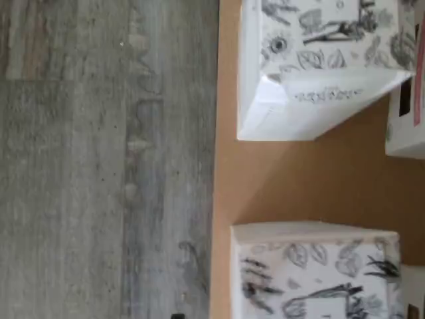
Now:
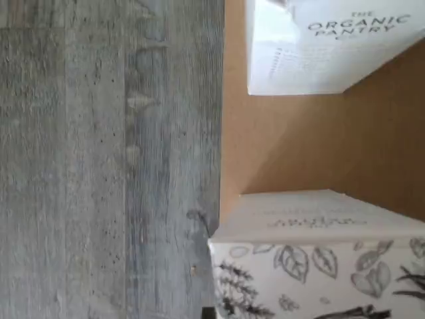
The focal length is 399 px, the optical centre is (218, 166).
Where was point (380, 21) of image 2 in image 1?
[343, 93]
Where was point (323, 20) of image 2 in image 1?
[305, 91]
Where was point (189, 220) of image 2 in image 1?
[180, 250]
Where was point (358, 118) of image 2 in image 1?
[327, 161]
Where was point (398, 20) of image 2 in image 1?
[355, 92]
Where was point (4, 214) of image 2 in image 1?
[7, 246]
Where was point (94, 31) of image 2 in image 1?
[100, 84]
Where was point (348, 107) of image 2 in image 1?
[318, 153]
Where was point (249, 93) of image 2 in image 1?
[238, 139]
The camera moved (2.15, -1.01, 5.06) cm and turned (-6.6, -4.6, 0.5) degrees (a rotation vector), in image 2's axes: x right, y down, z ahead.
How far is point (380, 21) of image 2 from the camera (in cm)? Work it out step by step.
Match in image 1: (343, 93)
Lens distortion: small
Without the rotation = (343, 93) rotated by (6.6, 4.6, -0.5) degrees = (383, 40)
Shift in y = 40 - 21 = 19 px
Pixels from centre = 40 - 166 = -126 px
Depth = (focal length * move down - pixels from centre * move ahead) / shift = (399 * (-1.01) - (-126) * 5.06) / 19 = (-402.99 - (-637.56)) / 19 = 234.57 / 19 = 12.3 cm
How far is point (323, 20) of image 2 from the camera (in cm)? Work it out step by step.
Match in image 1: (305, 91)
Lens distortion: small
Without the rotation = (305, 91) rotated by (6.6, 4.6, -0.5) degrees = (341, 39)
Shift in y = 39 - 20 = 19 px
Pixels from centre = 39 - 166 = -127 px
Depth = (focal length * move down - pixels from centre * move ahead) / shift = (399 * (-1.01) - (-127) * 5.06) / 19 = (-402.99 - (-642.62)) / 19 = 239.63 / 19 = 12.6 cm
